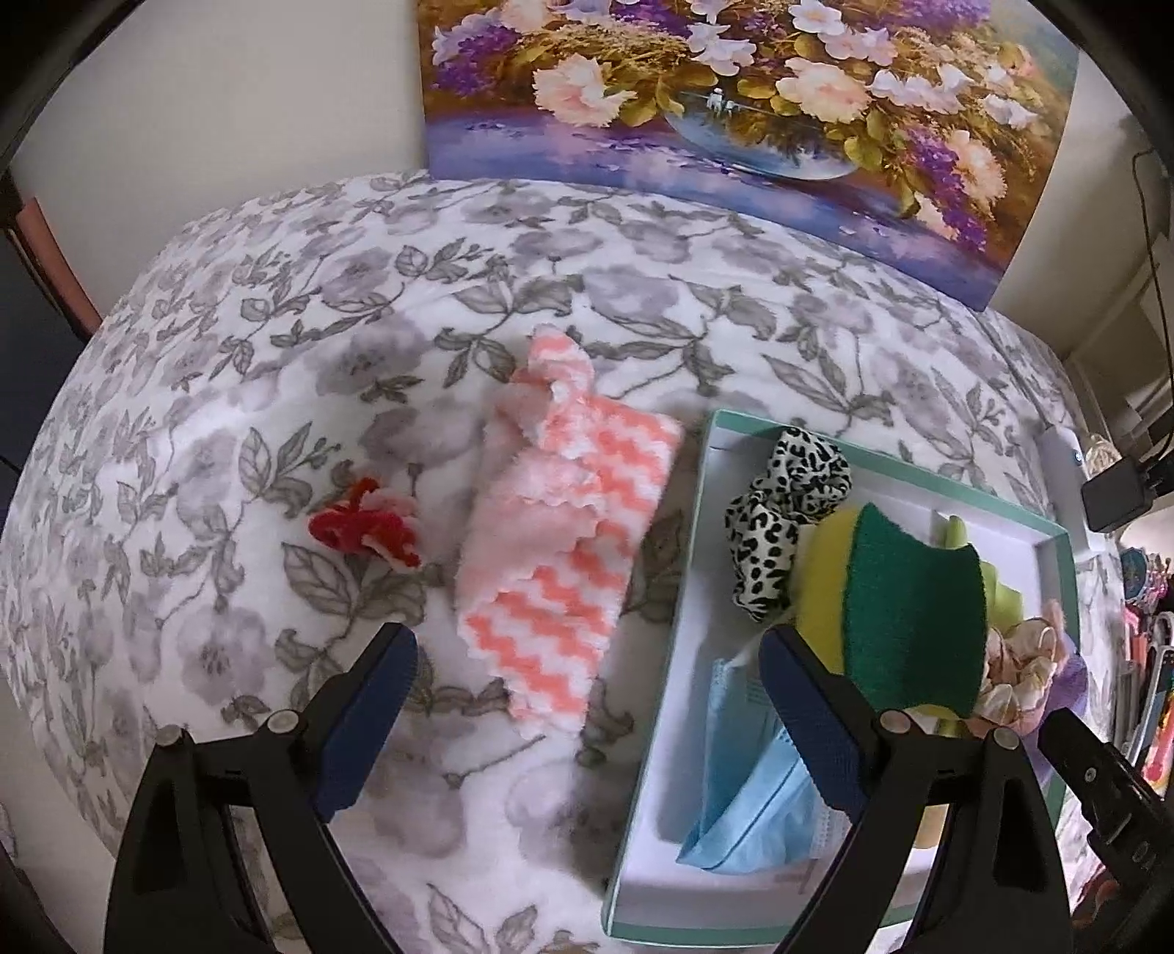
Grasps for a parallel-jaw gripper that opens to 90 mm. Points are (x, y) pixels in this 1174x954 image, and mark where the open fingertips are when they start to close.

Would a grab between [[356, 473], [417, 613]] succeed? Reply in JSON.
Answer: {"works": true}

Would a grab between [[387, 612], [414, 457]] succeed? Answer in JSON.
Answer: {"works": true}

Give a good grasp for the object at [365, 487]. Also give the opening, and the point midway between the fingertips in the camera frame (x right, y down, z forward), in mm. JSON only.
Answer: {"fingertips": [[361, 581], [398, 473]], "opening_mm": 56, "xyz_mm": [-97, 10, 198]}

